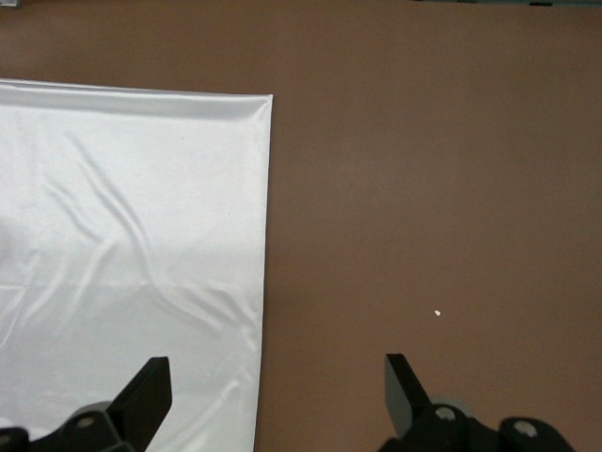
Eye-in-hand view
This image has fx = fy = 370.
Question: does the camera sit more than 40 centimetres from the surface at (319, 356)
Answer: Yes

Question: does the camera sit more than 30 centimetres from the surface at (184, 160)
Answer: Yes

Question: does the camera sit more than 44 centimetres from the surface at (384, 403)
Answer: Yes

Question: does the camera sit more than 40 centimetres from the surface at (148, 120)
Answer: Yes

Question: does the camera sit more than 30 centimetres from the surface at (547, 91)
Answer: Yes

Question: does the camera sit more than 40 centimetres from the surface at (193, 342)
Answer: Yes

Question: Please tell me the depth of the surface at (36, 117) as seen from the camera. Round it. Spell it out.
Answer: Sixty-one centimetres

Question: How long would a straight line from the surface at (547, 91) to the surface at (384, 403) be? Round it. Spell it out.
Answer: Sixty centimetres

